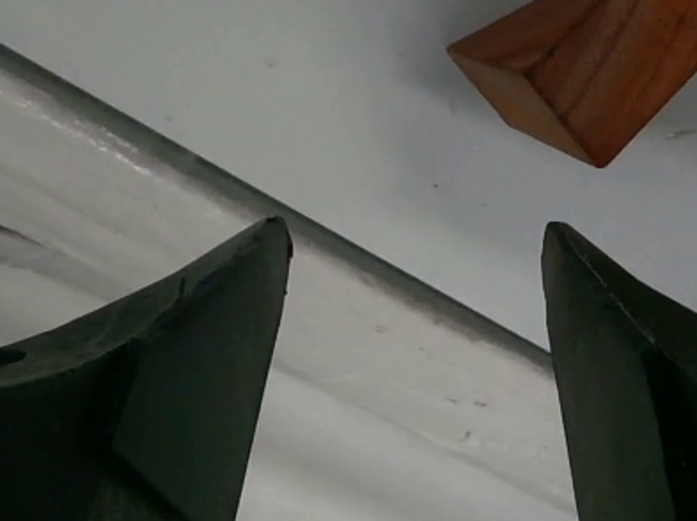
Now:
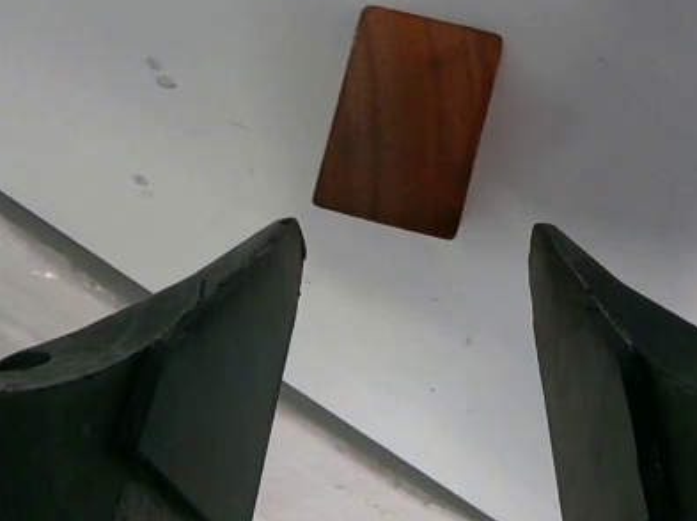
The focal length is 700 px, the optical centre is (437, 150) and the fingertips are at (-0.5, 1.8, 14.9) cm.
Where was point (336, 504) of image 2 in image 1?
[400, 361]
